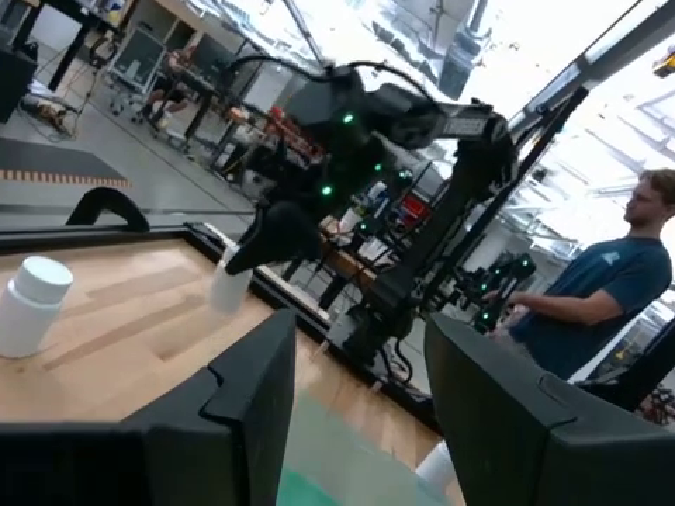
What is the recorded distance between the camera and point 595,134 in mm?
4150

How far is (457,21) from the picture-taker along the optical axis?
4.478 m

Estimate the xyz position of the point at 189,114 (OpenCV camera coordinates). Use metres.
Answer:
(-1.570, -1.464, 4.768)

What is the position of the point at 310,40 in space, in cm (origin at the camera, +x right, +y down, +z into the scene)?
(-29.0, -223.9, 477.9)

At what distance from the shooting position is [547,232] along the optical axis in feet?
14.485

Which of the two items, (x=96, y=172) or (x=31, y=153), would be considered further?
(x=96, y=172)

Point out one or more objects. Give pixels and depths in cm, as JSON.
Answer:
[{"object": "person", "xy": [609, 304], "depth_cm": 156.4}]

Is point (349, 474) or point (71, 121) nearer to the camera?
point (349, 474)

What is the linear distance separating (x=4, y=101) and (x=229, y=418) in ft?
13.424

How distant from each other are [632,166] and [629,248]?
305.8 cm

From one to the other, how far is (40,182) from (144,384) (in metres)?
2.950

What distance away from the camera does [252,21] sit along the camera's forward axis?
4793 mm

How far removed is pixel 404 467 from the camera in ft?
1.831

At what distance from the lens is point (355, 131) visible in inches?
17.53

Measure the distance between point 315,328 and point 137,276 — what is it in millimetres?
318

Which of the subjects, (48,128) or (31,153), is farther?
(48,128)

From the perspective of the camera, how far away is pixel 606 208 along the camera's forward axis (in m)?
4.267

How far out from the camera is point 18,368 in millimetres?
315
